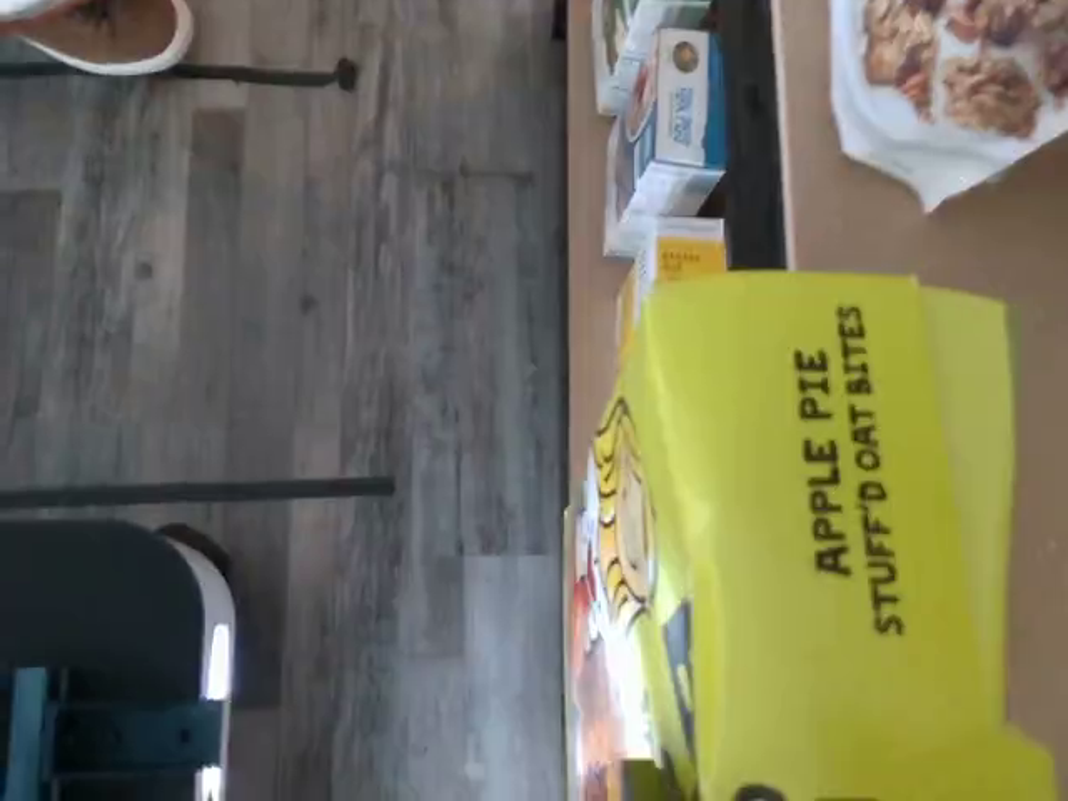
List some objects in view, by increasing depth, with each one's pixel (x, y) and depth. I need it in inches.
1. granola bag: [940, 97], 11.6 in
2. blue and white box: [666, 154], 32.5 in

